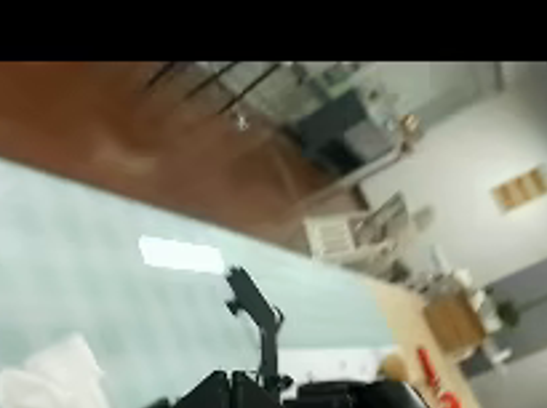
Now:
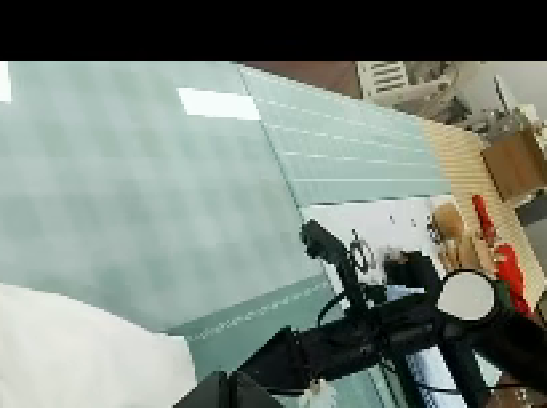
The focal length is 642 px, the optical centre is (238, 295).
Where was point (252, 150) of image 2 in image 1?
[215, 296]
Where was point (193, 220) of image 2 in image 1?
[162, 355]
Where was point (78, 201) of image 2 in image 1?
[61, 332]
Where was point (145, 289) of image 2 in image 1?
out of view
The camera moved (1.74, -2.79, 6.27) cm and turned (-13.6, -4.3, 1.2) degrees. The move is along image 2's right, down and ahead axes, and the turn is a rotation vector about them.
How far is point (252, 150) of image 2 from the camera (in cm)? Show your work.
Same point in image 1: (215, 296)
Lens distortion: small
With the camera's turn undone = (215, 296) rotated by (13.6, 4.3, -1.2) degrees = (262, 141)
Shift in x = 262 − 252 = 10 px
Pixels from centre = 262 − 238 = 24 px
Depth = (focal length × move right − pixels from centre × move ahead) ÷ shift = (642 × 1.74 − 24 × 6.27) ÷ 10 = (1117.08 − 150.48) ÷ 10 = 966.6 ÷ 10 = 96.7 cm
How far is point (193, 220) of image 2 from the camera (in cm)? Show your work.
Same point in image 1: (162, 355)
Lens distortion: small
With the camera's turn undone = (162, 355) rotated by (13.6, 4.3, -1.2) degrees = (210, 203)
Shift in x = 210 − 193 = 17 px
Pixels from centre = 210 − 238 = -28 px
Depth = (focal length × move right − pixels from centre × move ahead) ÷ shift = (642 × 1.74 − (-28) × 6.27) ÷ 17 = (1117.08 − (-175.56)) ÷ 17 = 1292.64 ÷ 17 = 76.0 cm
